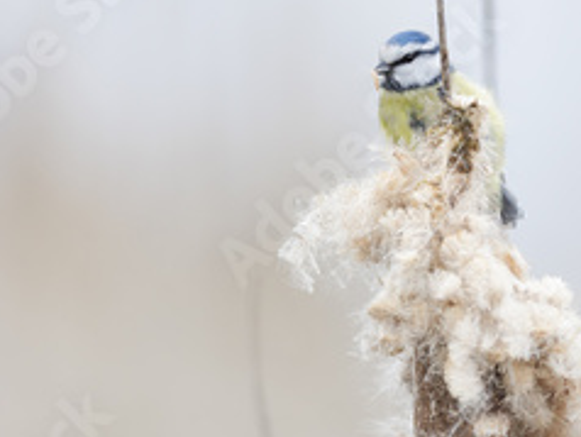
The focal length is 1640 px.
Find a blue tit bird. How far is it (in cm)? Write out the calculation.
Position in the image: (425, 103)
Endpoints: (382, 47), (521, 216)
Span in the image = √((521 - 382)² + (216 - 47)²) = 219 px
Real span ≈ 9.0 cm
Distance from the camera = focal length × real span / span in the image = 1640 × 9.0 / 219 = 67.4 cm
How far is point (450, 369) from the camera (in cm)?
56.5
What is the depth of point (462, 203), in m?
0.595
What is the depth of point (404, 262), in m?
0.578
